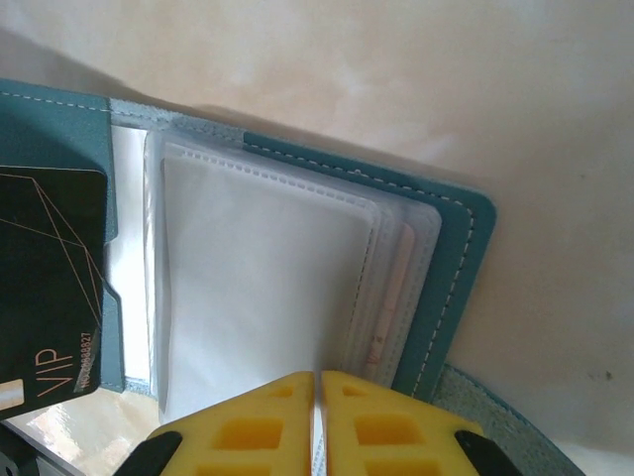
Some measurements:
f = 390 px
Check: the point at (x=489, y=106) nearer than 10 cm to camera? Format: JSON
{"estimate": true}
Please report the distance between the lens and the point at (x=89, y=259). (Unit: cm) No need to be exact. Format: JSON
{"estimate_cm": 12}
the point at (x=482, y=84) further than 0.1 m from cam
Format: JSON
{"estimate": false}
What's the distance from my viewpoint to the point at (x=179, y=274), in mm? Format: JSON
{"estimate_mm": 103}
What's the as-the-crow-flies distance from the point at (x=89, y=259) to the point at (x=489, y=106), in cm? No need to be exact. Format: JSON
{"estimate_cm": 11}
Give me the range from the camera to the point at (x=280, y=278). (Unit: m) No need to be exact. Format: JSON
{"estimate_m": 0.09}
